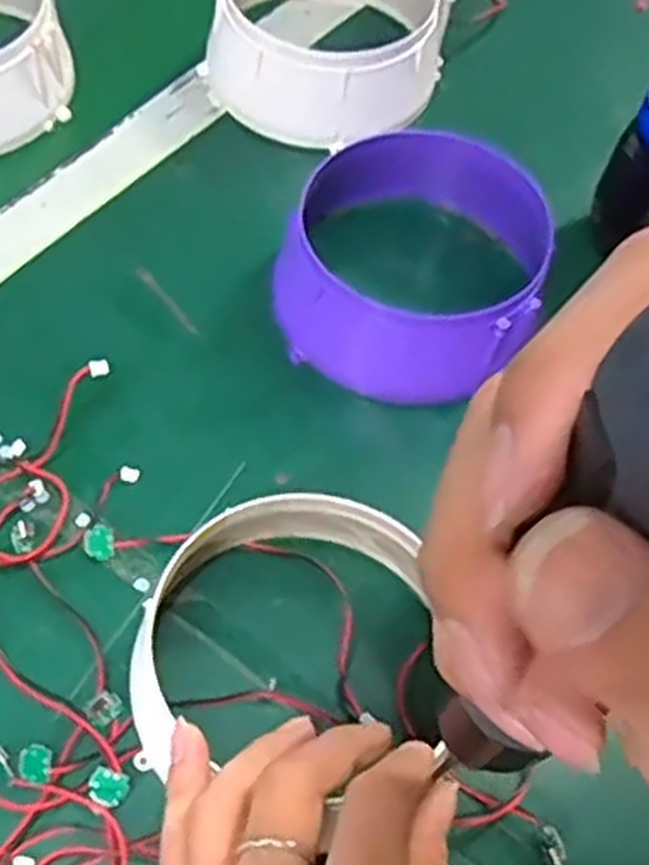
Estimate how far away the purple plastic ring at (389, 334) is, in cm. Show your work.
Endpoints: (273, 264), (551, 262)
True span ≈ 12.9 cm
Apparent span = √((551 − 273)² + (264 − 262)²) = 278 px
Focal length ≈ 960 px
Depth = focal length × true span ÷ apparent span = 960 × 12.9 ÷ 278 = 44.5 cm
